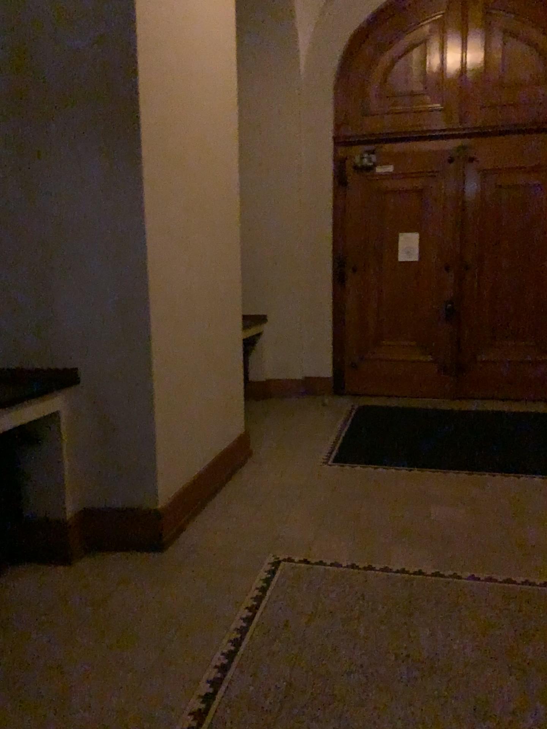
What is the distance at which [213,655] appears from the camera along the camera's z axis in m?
2.24

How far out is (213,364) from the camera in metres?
3.92

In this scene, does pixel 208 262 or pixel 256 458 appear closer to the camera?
pixel 208 262

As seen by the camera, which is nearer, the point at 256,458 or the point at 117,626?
the point at 117,626

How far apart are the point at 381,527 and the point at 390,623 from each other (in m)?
0.94

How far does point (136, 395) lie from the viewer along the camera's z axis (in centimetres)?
309

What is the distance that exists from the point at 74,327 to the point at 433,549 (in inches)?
84.0

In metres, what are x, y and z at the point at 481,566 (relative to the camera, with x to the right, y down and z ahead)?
(0.99, 1.00, 2.87)

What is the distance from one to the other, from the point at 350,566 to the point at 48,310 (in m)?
1.96

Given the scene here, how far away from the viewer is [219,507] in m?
3.69

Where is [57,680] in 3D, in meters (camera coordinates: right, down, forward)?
(-0.75, 1.13, 2.11)

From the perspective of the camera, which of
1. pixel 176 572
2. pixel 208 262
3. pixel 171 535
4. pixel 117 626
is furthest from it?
pixel 208 262

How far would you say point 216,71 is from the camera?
374 cm

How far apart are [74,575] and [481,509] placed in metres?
2.26

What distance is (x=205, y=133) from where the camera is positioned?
12.0 feet

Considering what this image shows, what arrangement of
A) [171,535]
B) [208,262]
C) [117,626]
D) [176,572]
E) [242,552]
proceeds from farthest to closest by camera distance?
[208,262], [171,535], [242,552], [176,572], [117,626]

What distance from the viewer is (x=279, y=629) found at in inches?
94.2

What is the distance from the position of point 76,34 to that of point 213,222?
131 cm

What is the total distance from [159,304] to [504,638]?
6.97 ft

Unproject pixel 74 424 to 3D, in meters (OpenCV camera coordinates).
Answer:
(-1.00, 0.34, 3.04)

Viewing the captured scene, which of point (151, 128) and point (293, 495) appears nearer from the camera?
point (151, 128)

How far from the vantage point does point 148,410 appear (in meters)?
3.08

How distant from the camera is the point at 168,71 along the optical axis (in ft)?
10.4
